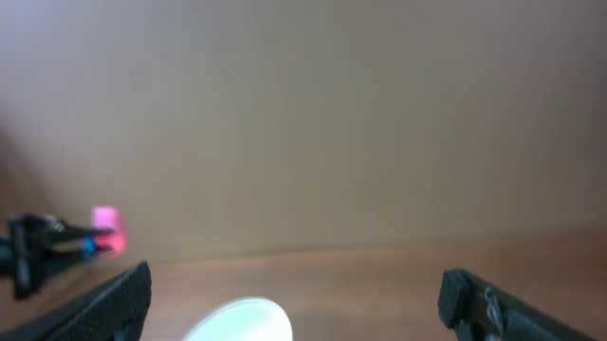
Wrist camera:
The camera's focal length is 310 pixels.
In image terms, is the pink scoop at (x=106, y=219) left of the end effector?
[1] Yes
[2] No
1
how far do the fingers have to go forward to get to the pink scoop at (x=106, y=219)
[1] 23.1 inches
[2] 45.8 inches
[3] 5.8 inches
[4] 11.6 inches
4
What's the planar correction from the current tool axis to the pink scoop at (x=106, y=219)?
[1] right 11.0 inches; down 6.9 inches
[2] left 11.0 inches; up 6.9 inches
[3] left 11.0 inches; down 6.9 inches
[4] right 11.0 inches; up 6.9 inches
3
